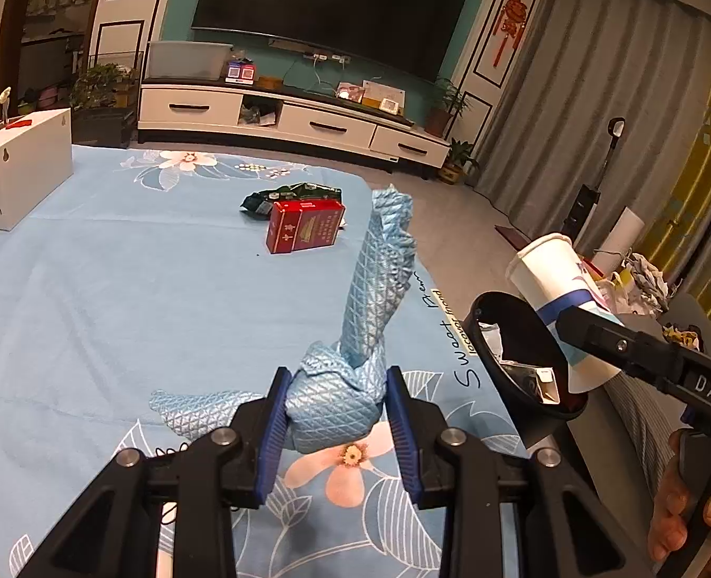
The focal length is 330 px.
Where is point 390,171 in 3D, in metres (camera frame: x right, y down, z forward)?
(0.247, -0.815, 2.140)

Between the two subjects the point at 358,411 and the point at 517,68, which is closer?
the point at 358,411

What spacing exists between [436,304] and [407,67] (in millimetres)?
2127

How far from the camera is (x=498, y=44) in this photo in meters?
1.834

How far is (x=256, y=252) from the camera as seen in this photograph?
357mm

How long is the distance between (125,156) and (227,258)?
0.353 m

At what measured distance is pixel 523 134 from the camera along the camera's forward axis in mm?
2136

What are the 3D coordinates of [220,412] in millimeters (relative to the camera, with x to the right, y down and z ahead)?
(-50, 46, 106)

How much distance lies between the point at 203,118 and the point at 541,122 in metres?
2.358

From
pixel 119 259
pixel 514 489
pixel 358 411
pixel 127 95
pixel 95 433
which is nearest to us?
pixel 514 489

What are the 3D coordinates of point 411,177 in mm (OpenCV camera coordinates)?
(414, -807, 2236)

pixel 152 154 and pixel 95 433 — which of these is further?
pixel 152 154

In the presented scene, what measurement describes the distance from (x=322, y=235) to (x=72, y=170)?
1.469 ft

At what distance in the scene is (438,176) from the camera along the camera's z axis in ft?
7.988

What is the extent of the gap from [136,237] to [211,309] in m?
0.148

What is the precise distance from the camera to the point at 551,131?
189.8 centimetres

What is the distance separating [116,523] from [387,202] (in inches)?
4.93

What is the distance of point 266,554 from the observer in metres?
0.144

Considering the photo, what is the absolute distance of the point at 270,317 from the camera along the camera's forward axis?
0.965 feet

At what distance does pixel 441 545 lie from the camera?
0.177 m

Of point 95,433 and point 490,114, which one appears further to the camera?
point 490,114

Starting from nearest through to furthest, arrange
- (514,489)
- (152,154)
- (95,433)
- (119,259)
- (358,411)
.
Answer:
(514,489)
(358,411)
(95,433)
(119,259)
(152,154)

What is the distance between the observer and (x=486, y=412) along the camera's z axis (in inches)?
11.34
